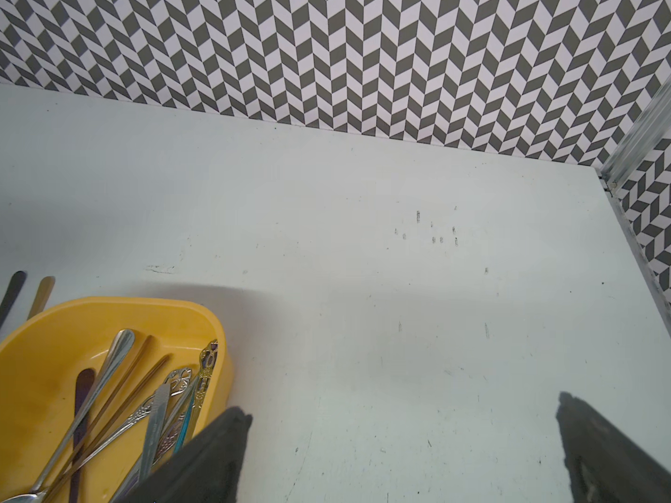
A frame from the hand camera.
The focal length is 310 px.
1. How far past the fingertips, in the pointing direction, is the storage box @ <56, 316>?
13.9 centimetres.
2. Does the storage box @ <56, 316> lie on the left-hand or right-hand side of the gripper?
Left.
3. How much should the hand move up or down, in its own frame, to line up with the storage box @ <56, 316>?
8.4 centimetres down.
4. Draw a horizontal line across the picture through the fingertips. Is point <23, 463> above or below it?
Below.
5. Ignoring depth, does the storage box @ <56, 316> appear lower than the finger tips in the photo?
No.
